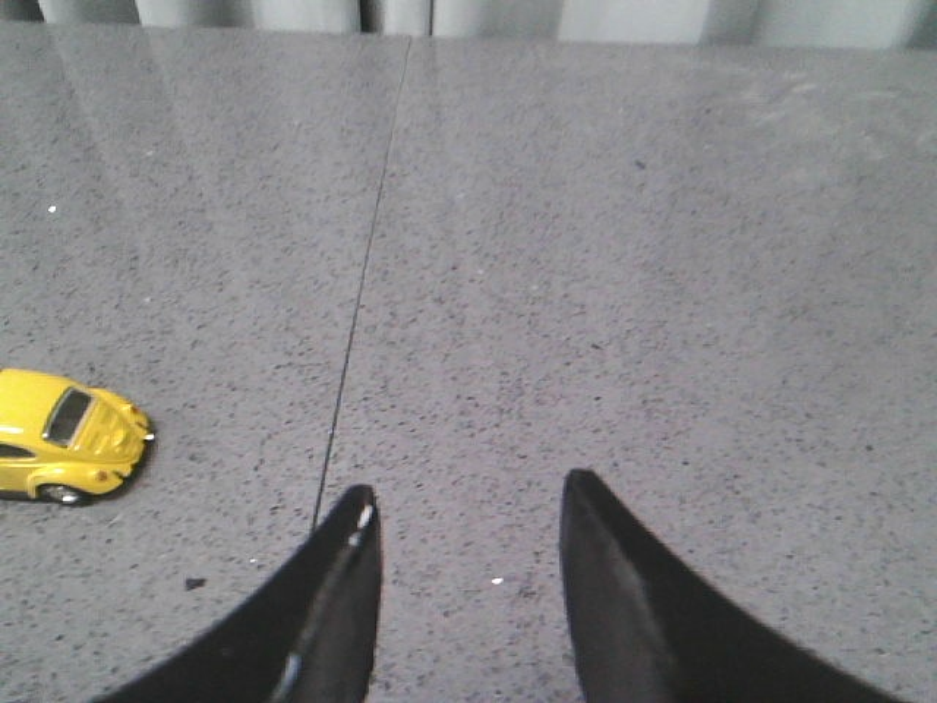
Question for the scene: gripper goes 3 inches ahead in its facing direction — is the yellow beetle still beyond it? yes
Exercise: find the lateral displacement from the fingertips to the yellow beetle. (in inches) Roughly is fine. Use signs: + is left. +6
